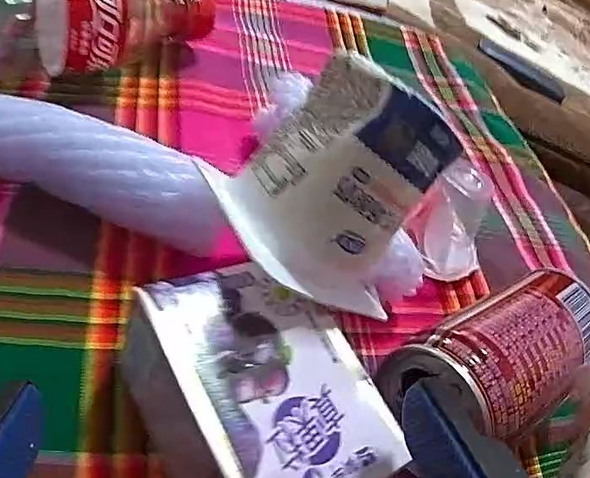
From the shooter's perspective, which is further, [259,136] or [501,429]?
[259,136]

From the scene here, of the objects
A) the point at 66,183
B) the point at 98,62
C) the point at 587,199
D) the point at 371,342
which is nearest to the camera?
the point at 66,183

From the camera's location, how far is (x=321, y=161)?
13.9 cm

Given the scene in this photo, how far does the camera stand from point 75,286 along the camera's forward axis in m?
0.163

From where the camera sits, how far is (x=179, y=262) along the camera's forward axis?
0.605 ft

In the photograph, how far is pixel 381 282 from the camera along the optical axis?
0.176 m

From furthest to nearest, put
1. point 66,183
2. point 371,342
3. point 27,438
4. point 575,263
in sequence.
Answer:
1. point 575,263
2. point 371,342
3. point 66,183
4. point 27,438

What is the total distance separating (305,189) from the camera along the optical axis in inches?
5.48

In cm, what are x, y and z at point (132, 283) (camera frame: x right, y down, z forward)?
(-5.5, 1.5, 17.2)

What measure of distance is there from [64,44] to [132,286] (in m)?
0.120

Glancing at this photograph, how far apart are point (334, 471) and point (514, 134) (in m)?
0.319

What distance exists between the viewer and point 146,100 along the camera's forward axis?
0.245 meters

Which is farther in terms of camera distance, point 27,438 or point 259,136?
point 259,136

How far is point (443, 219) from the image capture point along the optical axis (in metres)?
0.222

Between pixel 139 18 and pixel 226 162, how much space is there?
8.3 centimetres

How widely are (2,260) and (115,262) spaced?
40 millimetres

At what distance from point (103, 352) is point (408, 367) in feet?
0.305

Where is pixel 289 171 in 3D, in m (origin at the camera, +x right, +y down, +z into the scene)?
(-0.001, -0.018, 0.142)

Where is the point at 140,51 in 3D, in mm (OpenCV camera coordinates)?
(-75, -95, 242)

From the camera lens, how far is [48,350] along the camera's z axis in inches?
5.70

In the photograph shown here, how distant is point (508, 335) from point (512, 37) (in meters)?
0.856

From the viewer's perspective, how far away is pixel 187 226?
0.555ft

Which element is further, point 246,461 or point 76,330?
point 76,330
